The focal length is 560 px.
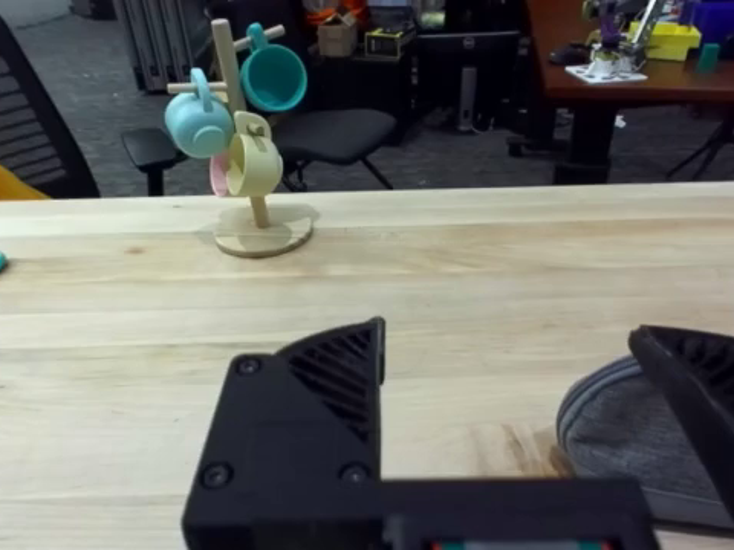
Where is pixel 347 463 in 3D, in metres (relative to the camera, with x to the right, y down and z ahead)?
(-0.004, 0.036, 0.106)

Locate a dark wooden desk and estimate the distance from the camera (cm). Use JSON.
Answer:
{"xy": [684, 77], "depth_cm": 137.1}

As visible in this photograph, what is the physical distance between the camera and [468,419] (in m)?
0.36

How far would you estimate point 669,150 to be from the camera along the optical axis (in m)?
2.53

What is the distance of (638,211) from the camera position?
549 millimetres

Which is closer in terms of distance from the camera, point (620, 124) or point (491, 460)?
point (491, 460)

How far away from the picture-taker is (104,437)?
367mm

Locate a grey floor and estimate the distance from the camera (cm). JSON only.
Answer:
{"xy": [89, 92], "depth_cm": 353.3}

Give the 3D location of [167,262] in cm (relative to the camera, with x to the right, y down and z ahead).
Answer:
(-18.6, -1.2, 52.8)

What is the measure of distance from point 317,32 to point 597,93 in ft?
5.54

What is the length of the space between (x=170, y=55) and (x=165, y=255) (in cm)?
323.1

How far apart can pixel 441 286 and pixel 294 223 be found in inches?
6.78

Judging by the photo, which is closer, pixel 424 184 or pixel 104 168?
pixel 424 184

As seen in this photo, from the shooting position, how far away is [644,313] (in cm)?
43.0

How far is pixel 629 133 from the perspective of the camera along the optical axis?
2.70 meters

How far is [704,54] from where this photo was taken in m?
1.40

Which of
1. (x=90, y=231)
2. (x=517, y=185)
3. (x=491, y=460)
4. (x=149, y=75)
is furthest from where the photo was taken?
(x=149, y=75)

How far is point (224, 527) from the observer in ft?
0.32

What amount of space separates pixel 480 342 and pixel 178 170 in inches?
95.90
